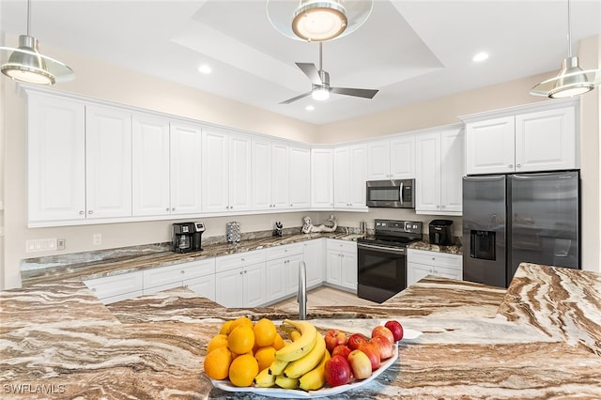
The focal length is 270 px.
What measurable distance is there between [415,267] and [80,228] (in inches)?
157

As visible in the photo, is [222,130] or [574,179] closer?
[574,179]

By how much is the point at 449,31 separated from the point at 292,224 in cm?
365

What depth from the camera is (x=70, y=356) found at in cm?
101

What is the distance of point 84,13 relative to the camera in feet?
7.14

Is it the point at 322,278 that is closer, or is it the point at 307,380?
the point at 307,380

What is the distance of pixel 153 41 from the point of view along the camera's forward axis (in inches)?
102

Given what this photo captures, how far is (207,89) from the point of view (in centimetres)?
377

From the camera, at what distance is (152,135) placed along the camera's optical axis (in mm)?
3068

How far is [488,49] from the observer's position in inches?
106

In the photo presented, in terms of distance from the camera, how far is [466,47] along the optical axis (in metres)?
2.65

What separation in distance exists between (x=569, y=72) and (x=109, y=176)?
376cm

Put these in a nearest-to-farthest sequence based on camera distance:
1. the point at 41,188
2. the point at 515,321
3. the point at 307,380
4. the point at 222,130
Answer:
the point at 307,380
the point at 515,321
the point at 41,188
the point at 222,130

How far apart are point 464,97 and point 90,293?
4704mm

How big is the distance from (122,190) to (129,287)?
988 mm

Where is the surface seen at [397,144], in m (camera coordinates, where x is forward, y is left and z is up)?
(4.23, -1.50, 0.87)

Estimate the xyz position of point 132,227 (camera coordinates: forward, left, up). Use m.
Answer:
(3.15, 1.93, -0.32)

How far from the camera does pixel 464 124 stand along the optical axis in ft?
11.5

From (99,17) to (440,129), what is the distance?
3939mm

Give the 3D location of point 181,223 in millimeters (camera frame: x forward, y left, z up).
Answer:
(3439, 1497, -290)

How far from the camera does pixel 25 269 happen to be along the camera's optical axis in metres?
2.49

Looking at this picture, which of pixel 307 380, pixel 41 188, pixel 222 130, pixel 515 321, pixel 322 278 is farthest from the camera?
pixel 322 278

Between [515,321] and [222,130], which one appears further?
[222,130]
